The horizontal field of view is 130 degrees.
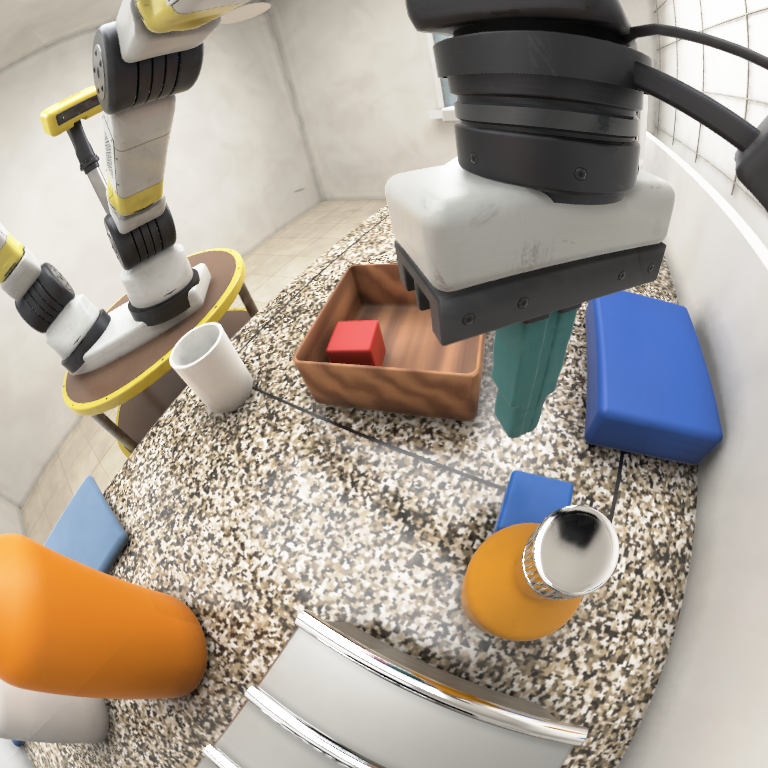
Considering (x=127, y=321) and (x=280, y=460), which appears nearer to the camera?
(x=280, y=460)

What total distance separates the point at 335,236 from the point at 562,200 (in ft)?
10.035

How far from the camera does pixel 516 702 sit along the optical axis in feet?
0.460

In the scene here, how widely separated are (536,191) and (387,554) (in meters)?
0.266

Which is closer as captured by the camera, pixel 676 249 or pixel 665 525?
pixel 665 525

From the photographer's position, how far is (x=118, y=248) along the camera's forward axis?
42.0 cm

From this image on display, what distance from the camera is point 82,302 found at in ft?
1.702

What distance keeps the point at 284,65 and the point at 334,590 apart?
4226 mm

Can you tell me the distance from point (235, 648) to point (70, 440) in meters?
2.804

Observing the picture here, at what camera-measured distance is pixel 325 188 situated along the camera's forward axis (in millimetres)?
3497

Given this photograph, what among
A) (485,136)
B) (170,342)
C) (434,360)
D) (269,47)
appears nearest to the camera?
(485,136)

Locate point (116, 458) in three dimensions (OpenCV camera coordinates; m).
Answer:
(-1.645, 0.458, 1.586)

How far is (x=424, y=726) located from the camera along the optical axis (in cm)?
10.5

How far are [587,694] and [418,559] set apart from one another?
18.6cm

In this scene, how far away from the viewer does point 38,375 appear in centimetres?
153.8

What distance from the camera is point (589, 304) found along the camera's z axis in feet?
1.159

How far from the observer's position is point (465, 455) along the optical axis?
0.301 m

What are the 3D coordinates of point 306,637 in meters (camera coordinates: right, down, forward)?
(-0.043, 0.140, 0.146)

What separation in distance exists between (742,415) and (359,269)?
1.506ft

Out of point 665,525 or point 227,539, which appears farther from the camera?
point 227,539

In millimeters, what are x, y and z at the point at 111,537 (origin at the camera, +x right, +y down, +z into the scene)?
(-322, 182, 278)

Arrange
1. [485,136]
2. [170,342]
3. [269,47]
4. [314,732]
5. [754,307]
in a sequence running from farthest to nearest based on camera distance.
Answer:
[269,47] > [170,342] > [754,307] > [314,732] > [485,136]

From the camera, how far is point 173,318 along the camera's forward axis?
56.5 centimetres
